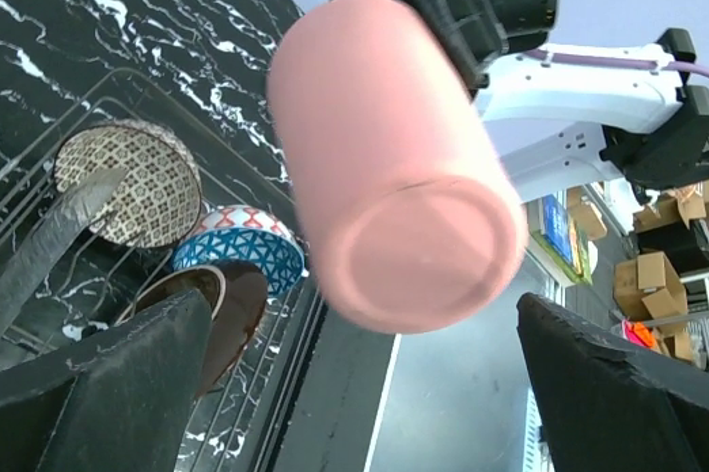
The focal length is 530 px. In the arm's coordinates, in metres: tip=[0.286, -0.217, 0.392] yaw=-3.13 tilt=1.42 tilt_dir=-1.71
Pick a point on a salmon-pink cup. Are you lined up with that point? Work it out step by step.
Salmon-pink cup: at (410, 210)
Going straight down, the gripper lands at: (364, 297)
Offset right in the image ≈ -0.007 m, after correcting for the viewing angle (in raw pixels, the point is right of the landing spot)
Offset up in the image ≈ 0.015 m
Image right, in the arm's axes = (cos(yaw), sin(yaw)) = (cos(-3.13), sin(-3.13)) = (-1.000, -0.012)
Image up, in the arm's axes = (-sin(yaw), cos(yaw)) = (0.012, -1.000)
Move = offset right × image right + offset up × image up = -0.007 × (-1.000, -0.012) + 0.015 × (0.012, -1.000) = (0.007, -0.015) m
Target = tip + move = (0.286, -0.217) + (0.007, -0.015) = (0.293, -0.232) m
Length of the move = √(0.007² + (-0.015)²) = 0.017 m
Lined up (within 0.02 m)? 0.017 < 0.02, so yes
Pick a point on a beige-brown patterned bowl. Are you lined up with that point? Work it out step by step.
Beige-brown patterned bowl: at (156, 204)
Going straight down, the gripper lands at: (364, 297)
Offset right in the image ≈ 0.043 m, after correcting for the viewing angle (in raw pixels, the point is left of the landing spot)
Offset up in the image ≈ 0.171 m
Image right, in the arm's axes = (cos(yaw), sin(yaw)) = (cos(-3.13), sin(-3.13)) = (-1.000, -0.012)
Image up, in the arm's axes = (-sin(yaw), cos(yaw)) = (0.012, -1.000)
Move = offset right × image right + offset up × image up = 0.043 × (-1.000, -0.012) + 0.171 × (0.012, -1.000) = (-0.041, -0.172) m
Target = tip + move = (0.286, -0.217) + (-0.041, -0.172) = (0.245, -0.389) m
Length of the move = √((-0.041)² + (-0.172)²) = 0.177 m
Lined up (within 0.02 m)? 0.177 ≥ 0.02, so no
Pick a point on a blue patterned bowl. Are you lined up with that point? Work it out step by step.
Blue patterned bowl: at (235, 231)
Going straight down, the gripper lands at: (364, 297)
Offset right in the image ≈ 0.096 m, after correcting for the viewing angle (in raw pixels, the point is left of the landing spot)
Offset up in the image ≈ 0.150 m
Image right, in the arm's axes = (cos(yaw), sin(yaw)) = (cos(-3.13), sin(-3.13)) = (-1.000, -0.012)
Image up, in the arm's axes = (-sin(yaw), cos(yaw)) = (0.012, -1.000)
Move = offset right × image right + offset up × image up = 0.096 × (-1.000, -0.012) + 0.150 × (0.012, -1.000) = (-0.094, -0.151) m
Target = tip + move = (0.286, -0.217) + (-0.094, -0.151) = (0.192, -0.368) m
Length of the move = √((-0.094)² + (-0.151)²) = 0.178 m
Lined up (within 0.02 m)? 0.178 ≥ 0.02, so no
